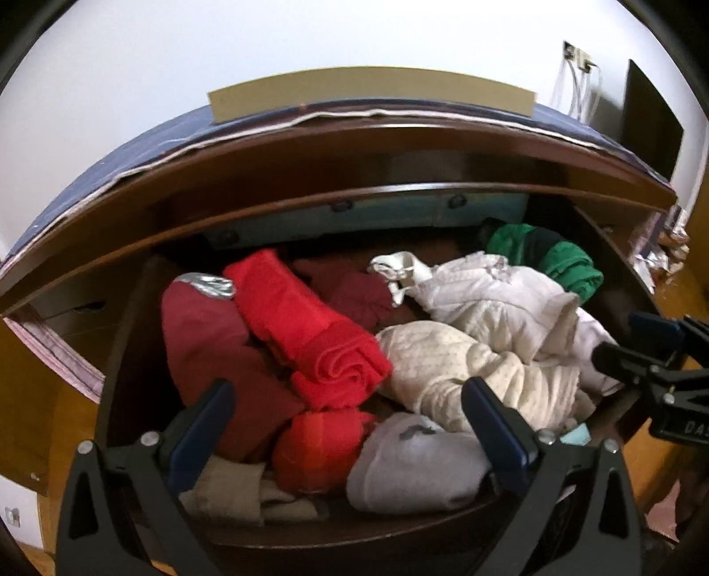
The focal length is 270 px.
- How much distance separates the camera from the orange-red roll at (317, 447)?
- roughly 9.6 cm
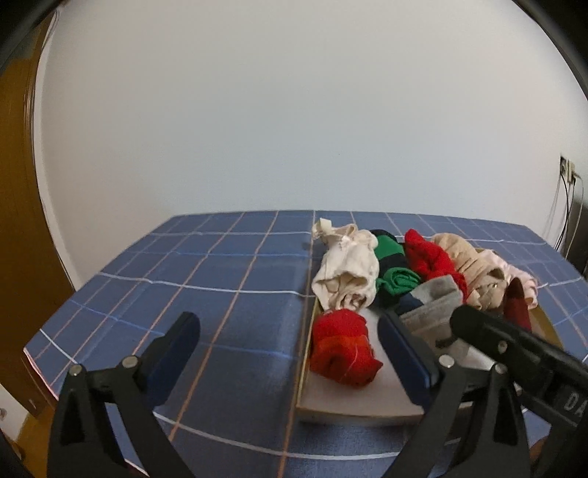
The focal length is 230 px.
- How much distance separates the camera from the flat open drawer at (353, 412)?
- roughly 11.3 cm
